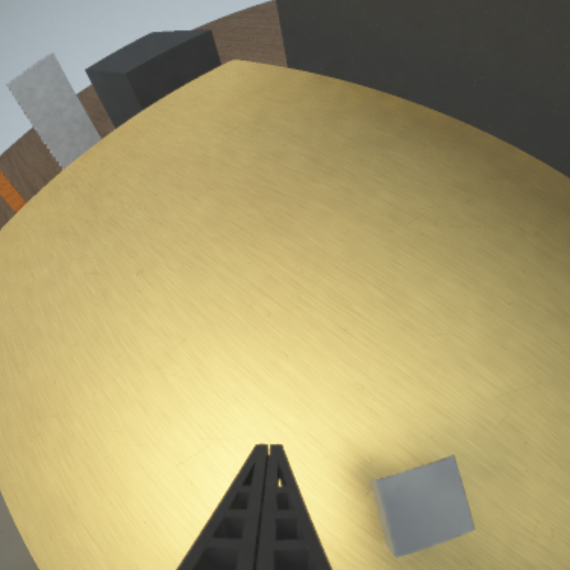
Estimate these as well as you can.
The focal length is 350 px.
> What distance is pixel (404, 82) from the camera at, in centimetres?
approx. 51 centimetres
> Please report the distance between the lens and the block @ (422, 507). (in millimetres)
approx. 132 millimetres
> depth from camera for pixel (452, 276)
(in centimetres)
approx. 24 centimetres
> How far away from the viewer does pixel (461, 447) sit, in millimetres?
approx. 178 millimetres
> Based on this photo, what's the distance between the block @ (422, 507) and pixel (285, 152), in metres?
approx. 0.34 metres
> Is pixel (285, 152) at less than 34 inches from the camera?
yes
